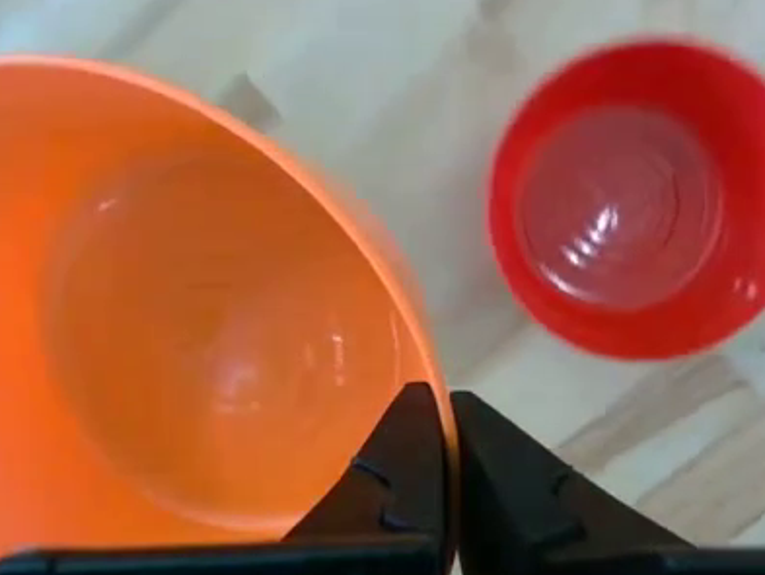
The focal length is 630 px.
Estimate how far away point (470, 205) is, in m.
0.28
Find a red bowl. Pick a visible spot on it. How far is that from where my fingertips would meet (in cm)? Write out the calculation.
Where the fingertips would meet: at (451, 416), depth: about 11.0 cm
Red bowl: at (653, 172), depth: about 27.0 cm
Forward = object depth - fingertip depth = 27.0 - 11.0 = 16.0 cm
Right of the fingertips: about 10.2 cm
Down from the fingertips: about -7.6 cm
Total distance = sqrt(forward^2 + right^2 + down^2) = sqrt(16.0^2 + 10.2^2 + (-7.6)^2) = 20.4 cm
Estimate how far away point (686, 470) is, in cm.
29.2
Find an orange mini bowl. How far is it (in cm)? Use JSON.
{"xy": [108, 342], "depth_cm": 14.7}
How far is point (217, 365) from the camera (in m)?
0.15
